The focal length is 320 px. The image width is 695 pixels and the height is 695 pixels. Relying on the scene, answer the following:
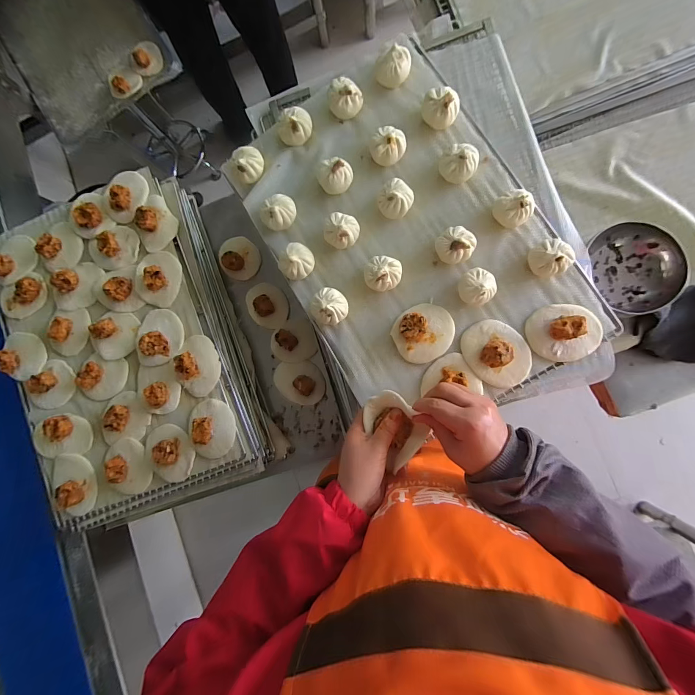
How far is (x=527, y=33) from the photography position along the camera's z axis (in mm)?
587

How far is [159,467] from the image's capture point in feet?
1.923

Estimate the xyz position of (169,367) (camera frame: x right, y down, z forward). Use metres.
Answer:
(-0.328, 0.037, 0.593)

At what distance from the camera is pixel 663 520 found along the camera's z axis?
113.2 centimetres

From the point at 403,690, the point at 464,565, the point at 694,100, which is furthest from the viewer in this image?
the point at 694,100

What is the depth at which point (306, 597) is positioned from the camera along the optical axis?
30.8 centimetres

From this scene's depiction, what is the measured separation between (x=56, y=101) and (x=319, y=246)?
1003mm

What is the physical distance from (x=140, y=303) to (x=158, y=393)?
0.588 feet

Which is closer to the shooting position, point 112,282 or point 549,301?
point 549,301

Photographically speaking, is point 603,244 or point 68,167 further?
point 68,167

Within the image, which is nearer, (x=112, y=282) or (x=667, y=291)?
(x=667, y=291)

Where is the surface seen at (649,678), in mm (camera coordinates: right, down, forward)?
(163, 178, 174)

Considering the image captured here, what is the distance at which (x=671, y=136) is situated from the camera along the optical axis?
0.557 m

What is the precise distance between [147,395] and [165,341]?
0.100 meters

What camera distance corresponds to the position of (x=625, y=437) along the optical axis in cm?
130.7

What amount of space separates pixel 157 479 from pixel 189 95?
5.386 feet

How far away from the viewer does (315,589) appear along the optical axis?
30.8 centimetres

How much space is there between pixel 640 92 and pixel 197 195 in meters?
1.571

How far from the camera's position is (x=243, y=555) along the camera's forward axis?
0.370m

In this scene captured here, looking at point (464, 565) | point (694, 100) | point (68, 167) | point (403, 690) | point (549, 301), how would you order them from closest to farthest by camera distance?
1. point (403, 690)
2. point (464, 565)
3. point (549, 301)
4. point (694, 100)
5. point (68, 167)

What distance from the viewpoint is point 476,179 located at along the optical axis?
519mm

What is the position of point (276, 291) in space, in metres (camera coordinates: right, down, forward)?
(-0.152, -0.120, 0.693)

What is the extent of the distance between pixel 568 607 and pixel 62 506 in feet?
2.561
